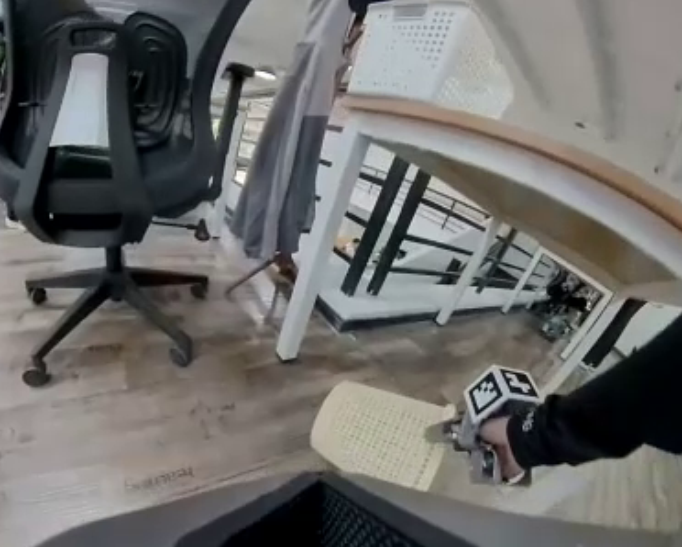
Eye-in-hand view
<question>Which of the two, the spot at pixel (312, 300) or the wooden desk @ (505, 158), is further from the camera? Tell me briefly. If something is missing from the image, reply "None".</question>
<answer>The spot at pixel (312, 300) sits farther back.</answer>
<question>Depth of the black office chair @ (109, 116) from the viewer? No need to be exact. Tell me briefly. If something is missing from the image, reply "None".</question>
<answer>Approximately 36 centimetres.</answer>
